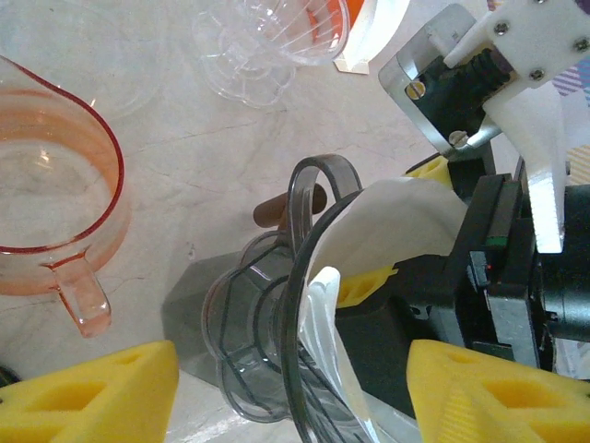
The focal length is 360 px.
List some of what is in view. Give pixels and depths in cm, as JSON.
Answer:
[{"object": "filter", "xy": [393, 221], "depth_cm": 13.1}]

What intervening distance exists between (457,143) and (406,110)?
0.063 ft

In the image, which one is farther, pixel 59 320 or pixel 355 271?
pixel 59 320

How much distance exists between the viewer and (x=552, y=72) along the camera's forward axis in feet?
0.342

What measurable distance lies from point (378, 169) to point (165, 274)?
0.810ft

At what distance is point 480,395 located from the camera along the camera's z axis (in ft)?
0.206

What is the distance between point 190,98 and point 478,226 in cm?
23.9

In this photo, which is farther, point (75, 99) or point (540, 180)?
point (75, 99)

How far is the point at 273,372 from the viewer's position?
0.171m

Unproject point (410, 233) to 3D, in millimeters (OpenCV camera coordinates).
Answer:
(46, 4, 136)

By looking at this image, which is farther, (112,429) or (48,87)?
(48,87)

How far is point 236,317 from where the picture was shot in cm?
17.1

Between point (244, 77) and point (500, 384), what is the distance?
0.996 feet

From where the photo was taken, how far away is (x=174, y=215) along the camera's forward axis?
262 mm

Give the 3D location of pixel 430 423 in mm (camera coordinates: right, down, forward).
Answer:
(31, 45, 80)

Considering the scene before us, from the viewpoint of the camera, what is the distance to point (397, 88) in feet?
0.364

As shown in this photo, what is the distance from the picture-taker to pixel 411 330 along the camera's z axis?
0.117 metres

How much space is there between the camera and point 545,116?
4.27 inches
